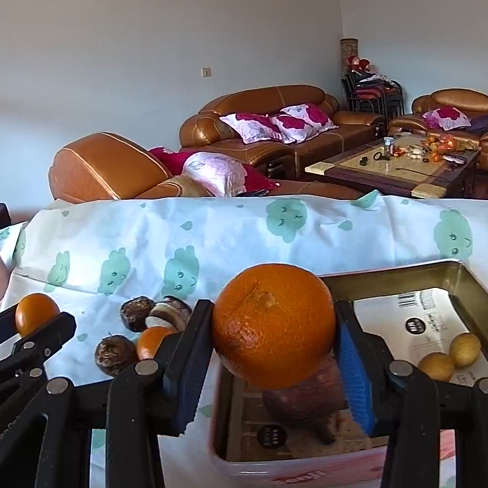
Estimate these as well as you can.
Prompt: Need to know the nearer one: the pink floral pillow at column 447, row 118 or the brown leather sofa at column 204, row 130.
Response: the brown leather sofa

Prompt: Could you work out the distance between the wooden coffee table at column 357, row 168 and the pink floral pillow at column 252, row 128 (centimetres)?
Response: approximately 105.8 cm

